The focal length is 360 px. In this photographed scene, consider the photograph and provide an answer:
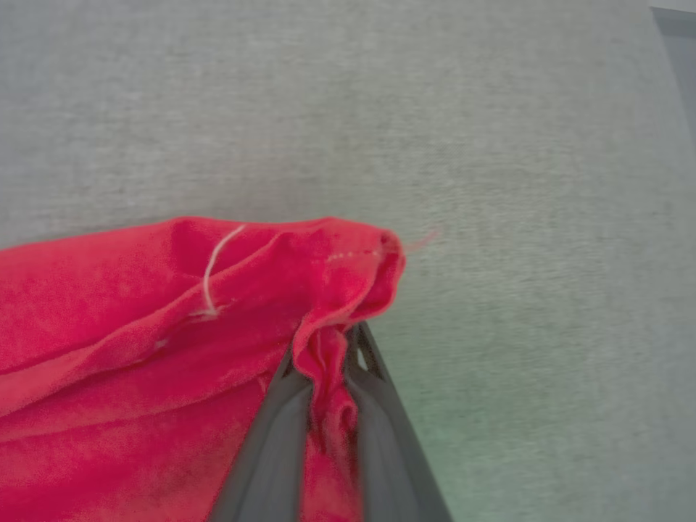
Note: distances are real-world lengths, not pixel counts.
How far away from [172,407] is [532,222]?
158 millimetres

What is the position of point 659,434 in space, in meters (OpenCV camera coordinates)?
(0.131, 0.073, 0.153)

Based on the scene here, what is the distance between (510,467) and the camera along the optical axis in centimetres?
14.0

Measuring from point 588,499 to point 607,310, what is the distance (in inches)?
3.01

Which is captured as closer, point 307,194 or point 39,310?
point 39,310

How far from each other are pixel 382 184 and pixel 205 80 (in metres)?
0.085

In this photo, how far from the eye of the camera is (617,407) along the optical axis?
0.498 ft

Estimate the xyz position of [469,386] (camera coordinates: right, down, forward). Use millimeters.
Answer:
(47, 49, 142)

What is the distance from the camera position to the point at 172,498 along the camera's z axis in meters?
0.104

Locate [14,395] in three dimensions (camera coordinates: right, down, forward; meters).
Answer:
(-0.099, 0.040, 0.098)

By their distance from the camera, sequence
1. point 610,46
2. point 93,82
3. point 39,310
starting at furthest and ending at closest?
1. point 610,46
2. point 93,82
3. point 39,310

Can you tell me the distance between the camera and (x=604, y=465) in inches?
5.77

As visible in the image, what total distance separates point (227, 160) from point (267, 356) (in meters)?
0.077

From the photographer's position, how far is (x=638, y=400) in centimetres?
15.4

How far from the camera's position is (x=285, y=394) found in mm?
71

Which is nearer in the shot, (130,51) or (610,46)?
(130,51)

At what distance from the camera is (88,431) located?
10.3 centimetres

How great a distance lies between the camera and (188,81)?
0.142m

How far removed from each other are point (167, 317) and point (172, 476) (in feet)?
0.158

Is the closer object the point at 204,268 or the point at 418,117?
the point at 204,268

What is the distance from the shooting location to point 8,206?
118 mm

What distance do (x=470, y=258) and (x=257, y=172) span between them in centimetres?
9.3

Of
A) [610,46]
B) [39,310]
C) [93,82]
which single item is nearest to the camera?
[39,310]
